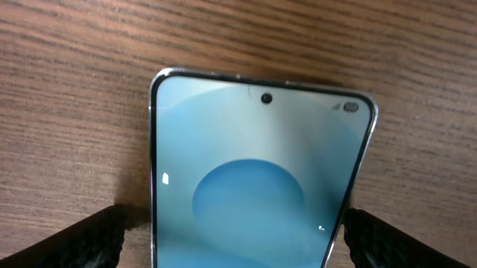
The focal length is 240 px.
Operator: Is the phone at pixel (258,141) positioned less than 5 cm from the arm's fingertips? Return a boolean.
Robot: true
